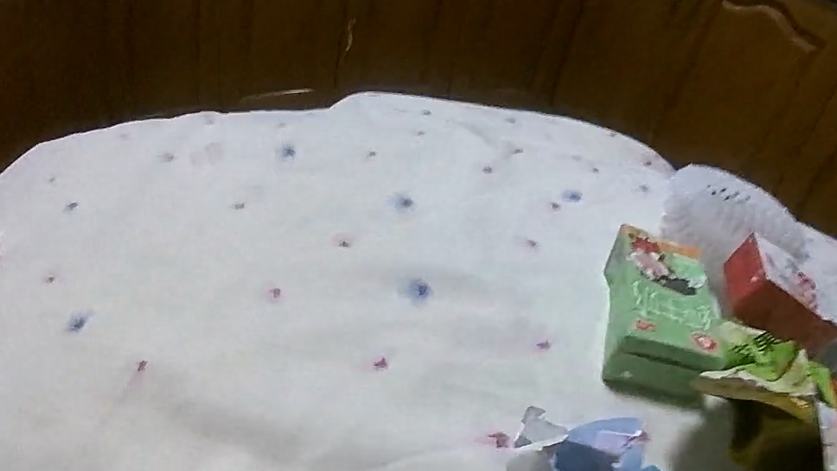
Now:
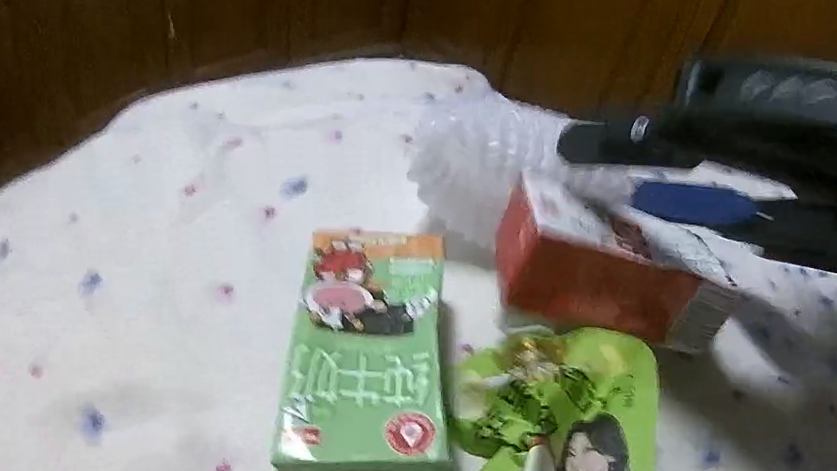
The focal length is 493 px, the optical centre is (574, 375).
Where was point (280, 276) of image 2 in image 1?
[571, 247]
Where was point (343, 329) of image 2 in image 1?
[655, 281]
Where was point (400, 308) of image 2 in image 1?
[684, 280]
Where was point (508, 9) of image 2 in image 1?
[658, 99]
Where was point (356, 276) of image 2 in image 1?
[656, 256]
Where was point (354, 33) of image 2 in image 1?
[509, 90]
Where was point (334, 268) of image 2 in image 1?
[642, 248]
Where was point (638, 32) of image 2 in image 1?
[772, 142]
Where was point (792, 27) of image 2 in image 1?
out of view
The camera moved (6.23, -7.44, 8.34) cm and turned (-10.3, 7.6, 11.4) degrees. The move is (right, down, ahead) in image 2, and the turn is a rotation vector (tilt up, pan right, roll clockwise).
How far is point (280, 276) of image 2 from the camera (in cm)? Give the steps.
Same point in image 1: (571, 247)
Lens distortion: too large to triangulate
Depth: about 16.6 cm
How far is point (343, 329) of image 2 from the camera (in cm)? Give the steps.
Same point in image 1: (655, 281)
Lens distortion: too large to triangulate
Depth: about 13.1 cm
